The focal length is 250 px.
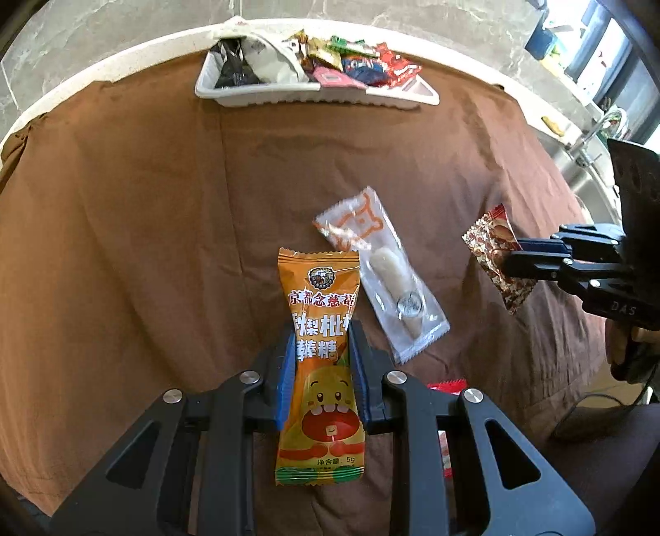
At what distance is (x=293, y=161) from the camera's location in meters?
0.192

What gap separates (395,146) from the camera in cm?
22.1

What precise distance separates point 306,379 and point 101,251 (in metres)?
0.168

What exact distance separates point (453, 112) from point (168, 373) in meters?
0.424

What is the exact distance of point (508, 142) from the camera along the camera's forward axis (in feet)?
0.947

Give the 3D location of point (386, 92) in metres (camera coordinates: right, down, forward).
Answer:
(0.066, -0.181, 0.219)

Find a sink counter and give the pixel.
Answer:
[578, 164]

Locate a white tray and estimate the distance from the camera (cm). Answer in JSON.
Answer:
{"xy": [288, 95], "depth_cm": 21.3}

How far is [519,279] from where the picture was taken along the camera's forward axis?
13.7 cm

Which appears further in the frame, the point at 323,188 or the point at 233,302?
the point at 323,188

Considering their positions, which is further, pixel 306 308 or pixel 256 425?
pixel 306 308

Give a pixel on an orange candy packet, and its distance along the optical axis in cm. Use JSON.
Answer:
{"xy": [319, 313], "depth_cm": 12.2}

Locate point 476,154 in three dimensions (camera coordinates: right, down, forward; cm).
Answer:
(18.3, -13.2, 24.6)

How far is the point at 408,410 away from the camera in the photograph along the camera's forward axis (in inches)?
2.46

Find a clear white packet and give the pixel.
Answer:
(383, 271)

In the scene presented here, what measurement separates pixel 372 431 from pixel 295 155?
0.195 metres

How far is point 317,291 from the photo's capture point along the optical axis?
0.411 ft

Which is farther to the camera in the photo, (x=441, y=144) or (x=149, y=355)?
(x=441, y=144)

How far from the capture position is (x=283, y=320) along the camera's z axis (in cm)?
14.1

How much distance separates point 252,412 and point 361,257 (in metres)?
0.113

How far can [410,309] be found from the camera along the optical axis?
0.489 feet
